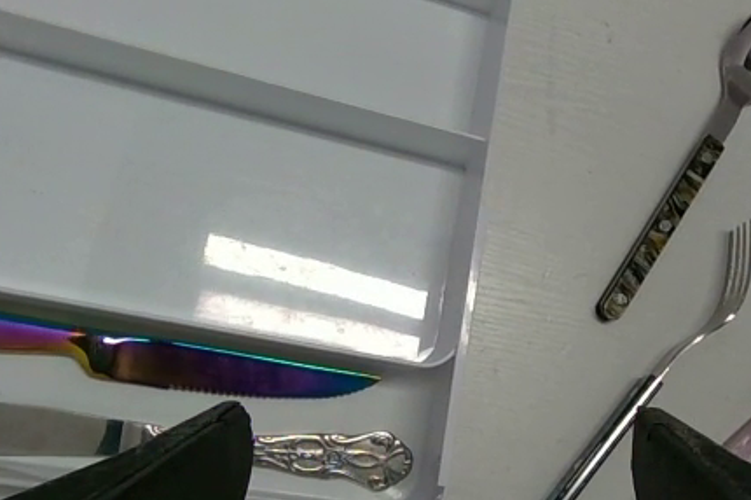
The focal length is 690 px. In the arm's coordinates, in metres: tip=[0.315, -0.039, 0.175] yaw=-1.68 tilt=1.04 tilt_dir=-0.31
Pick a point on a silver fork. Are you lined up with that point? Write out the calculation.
Silver fork: pixel (739, 257)
Spot straight below the gripper: (338, 424)
Gap right in the image ≈ 0.212 m
Gap up in the image ≈ 0.091 m
Image right, in the arm's axes = (cos(yaw), sin(yaw)) = (cos(-1.68), sin(-1.68)) = (-0.109, -0.994)
Image up, in the arm's axes = (-sin(yaw), cos(yaw)) = (0.994, -0.109)
Move = gap right × image right + gap up × image up = 0.212 × (-0.109, -0.994) + 0.091 × (0.994, -0.109) = (0.067, -0.221) m
New position = tip + move = (0.315, -0.039) + (0.067, -0.221) = (0.382, -0.260) m
Distance to move = √(0.067² + (-0.221)²) = 0.231 m
Lined up (within 0.02 m)? 0.231 ≥ 0.02, so no
